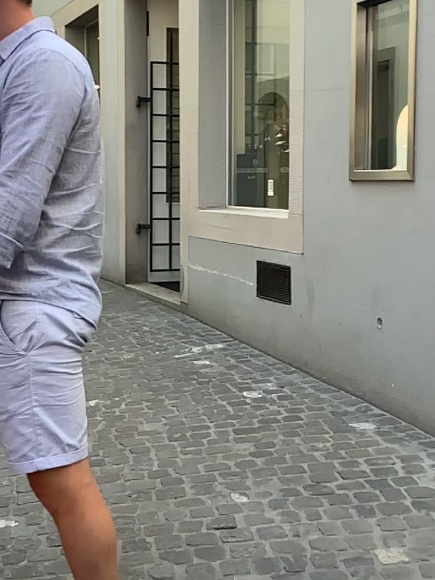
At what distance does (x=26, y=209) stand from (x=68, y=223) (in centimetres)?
15

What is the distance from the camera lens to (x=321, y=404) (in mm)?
4538

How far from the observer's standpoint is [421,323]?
4.12 m

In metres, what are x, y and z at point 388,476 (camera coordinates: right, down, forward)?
(0.60, 0.65, 3.61)

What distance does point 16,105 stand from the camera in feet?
6.65

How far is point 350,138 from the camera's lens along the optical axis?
15.3 feet

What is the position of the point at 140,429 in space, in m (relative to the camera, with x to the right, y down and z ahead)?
(-0.32, 0.58, 4.31)

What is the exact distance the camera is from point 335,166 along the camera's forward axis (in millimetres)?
4721

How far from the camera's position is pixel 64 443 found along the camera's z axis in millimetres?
2181

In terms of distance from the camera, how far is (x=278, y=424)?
4.29 m

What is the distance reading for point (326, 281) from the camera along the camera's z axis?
487cm

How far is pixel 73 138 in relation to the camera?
212 cm

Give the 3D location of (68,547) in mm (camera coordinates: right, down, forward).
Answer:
(-325, 563, 2250)
